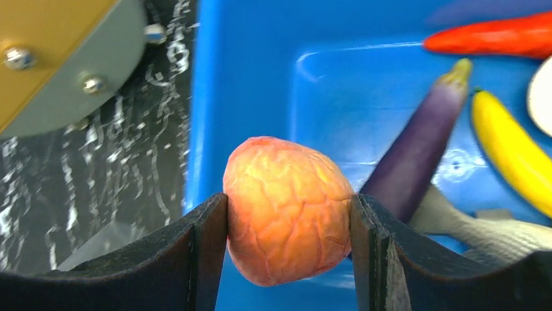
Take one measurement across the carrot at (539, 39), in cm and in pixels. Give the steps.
Actual size ≈ 3.5 cm
Edge pixels: (537, 14), (542, 58)
Size in the image = √((542 − 537)² + (58 − 14)²) = 44 px
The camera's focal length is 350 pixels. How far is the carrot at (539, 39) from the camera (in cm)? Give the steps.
Depth = focal length × actual size ÷ size in the image = 350 × 3.5 ÷ 44 = 27.8 cm
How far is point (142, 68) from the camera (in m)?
0.441
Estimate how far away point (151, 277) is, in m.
0.070
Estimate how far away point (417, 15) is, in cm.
30.9
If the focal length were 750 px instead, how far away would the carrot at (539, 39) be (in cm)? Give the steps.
Depth = focal length × actual size ÷ size in the image = 750 × 3.5 ÷ 44 = 59.7 cm
